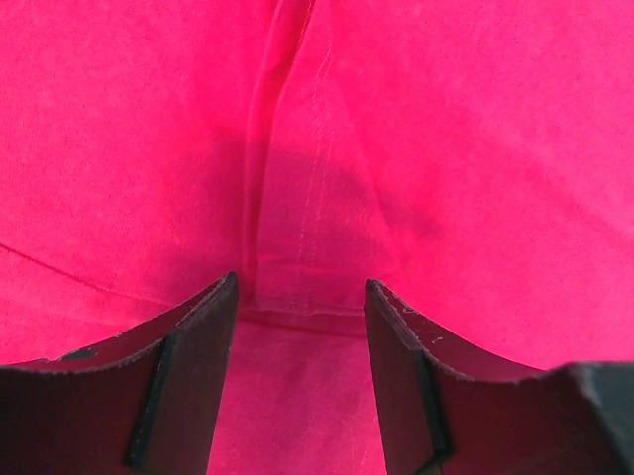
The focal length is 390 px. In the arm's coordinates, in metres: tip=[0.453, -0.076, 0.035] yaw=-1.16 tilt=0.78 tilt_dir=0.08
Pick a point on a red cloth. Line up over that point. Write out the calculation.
Red cloth: pixel (437, 148)
Going straight down, the gripper lands at: (290, 276)
Gap right in the picture ≈ 0.067 m
Gap up in the picture ≈ 0.054 m
Picture right, in the arm's axes = (cos(yaw), sin(yaw)) = (cos(-1.16), sin(-1.16)) = (0.399, -0.917)
Picture up, in the arm's axes = (-sin(yaw), cos(yaw)) = (0.917, 0.399)
Move = gap right × picture right + gap up × picture up = 0.067 × (0.399, -0.917) + 0.054 × (0.917, 0.399) = (0.076, -0.040) m
Target = tip + move = (0.453, -0.076) + (0.076, -0.040) = (0.529, -0.116) m
Length of the move = √(0.076² + (-0.040)²) = 0.086 m
Already lined up (within 0.02 m)? 0.086 ≥ 0.02, so no
